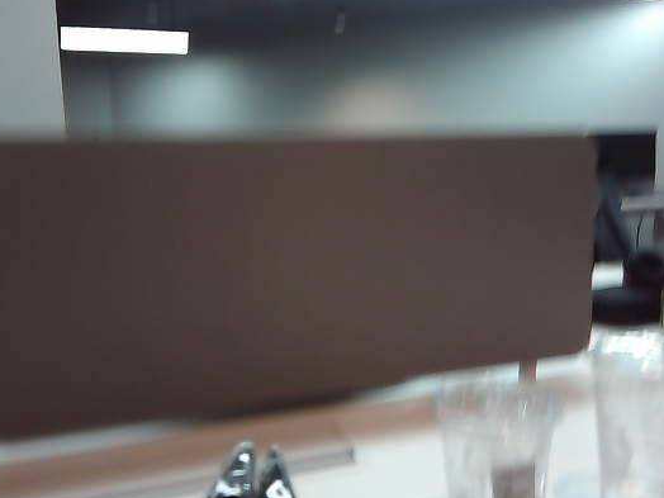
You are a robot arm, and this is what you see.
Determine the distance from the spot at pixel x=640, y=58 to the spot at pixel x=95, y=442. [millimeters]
I'd say 3934 mm.
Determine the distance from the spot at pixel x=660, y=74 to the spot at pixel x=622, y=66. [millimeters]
I'd say 230 mm.
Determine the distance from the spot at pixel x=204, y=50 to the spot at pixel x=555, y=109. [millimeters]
I'd say 2315 mm.
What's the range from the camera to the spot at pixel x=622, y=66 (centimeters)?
I'd say 363.8 cm.
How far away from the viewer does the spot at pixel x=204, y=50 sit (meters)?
Somewhere near 3.816 m.
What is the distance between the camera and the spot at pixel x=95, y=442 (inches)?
It's about 26.3 in away.
